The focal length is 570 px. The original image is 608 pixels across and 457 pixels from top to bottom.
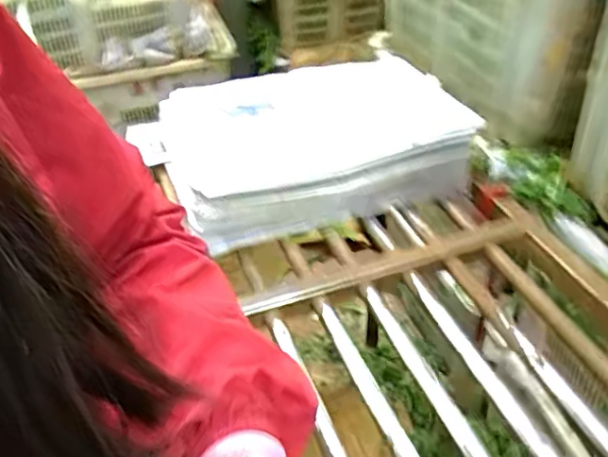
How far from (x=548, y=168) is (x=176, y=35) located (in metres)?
0.936

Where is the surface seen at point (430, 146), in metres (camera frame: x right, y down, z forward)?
(0.172, -0.111, 0.782)

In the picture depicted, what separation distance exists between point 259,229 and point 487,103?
537mm

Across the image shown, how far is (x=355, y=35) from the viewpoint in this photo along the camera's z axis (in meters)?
2.039

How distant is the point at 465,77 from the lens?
1.059 m

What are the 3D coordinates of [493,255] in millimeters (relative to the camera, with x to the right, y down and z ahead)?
(237, 34, 719)

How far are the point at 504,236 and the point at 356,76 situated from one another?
32.5 cm

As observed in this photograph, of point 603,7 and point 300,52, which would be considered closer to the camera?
point 603,7

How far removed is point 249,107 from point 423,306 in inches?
15.60

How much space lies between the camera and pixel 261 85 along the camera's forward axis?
0.861 m

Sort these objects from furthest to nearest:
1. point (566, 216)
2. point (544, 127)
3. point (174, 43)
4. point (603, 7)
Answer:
point (174, 43)
point (544, 127)
point (566, 216)
point (603, 7)

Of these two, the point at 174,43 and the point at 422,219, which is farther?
the point at 174,43

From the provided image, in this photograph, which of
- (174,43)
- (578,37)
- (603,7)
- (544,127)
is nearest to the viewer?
(603,7)

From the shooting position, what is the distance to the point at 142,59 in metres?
1.443

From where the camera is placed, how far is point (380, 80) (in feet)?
2.858

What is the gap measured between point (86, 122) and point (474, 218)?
2.032ft

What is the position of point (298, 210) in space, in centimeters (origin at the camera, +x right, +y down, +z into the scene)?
(-0.7, -2.4, 74.7)

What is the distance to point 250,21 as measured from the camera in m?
2.208

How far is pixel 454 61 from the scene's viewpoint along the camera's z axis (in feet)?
3.525

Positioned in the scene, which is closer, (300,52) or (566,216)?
(566,216)

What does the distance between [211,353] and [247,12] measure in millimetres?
2076

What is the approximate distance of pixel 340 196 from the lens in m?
0.762

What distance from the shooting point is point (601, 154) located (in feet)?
2.689
